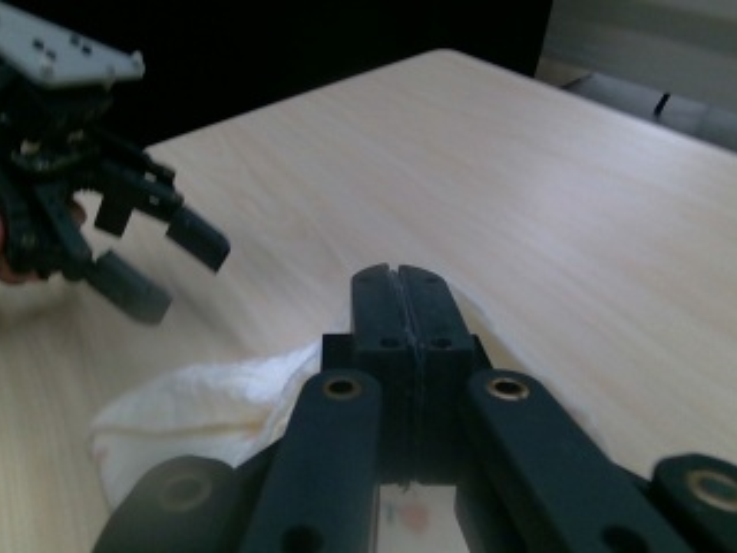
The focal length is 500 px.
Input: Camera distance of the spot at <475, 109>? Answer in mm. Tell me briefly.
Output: Around 527 millimeters.
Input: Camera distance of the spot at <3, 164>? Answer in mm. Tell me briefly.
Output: Around 238 millimeters.
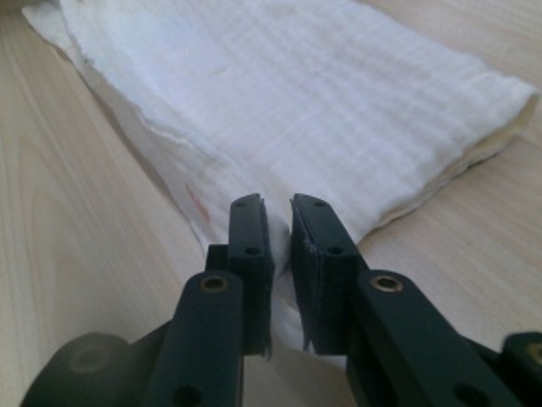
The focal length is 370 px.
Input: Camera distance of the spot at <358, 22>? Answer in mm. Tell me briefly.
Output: Around 180 millimeters.
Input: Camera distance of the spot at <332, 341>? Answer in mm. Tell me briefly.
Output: Around 77 millimeters.
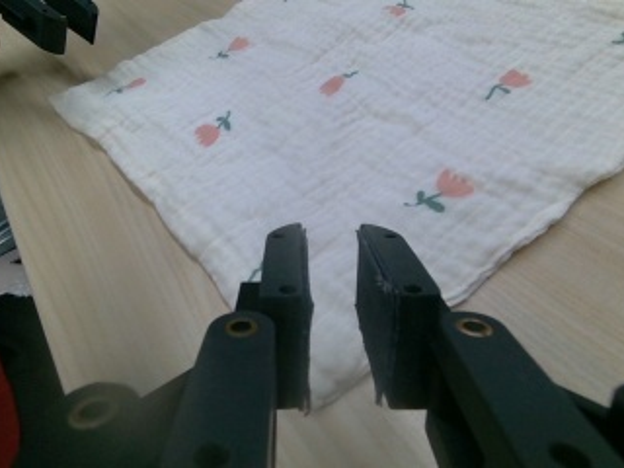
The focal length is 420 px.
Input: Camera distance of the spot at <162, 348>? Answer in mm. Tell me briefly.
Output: Around 160 millimeters.
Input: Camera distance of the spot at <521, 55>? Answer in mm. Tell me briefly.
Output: Around 231 millimeters.
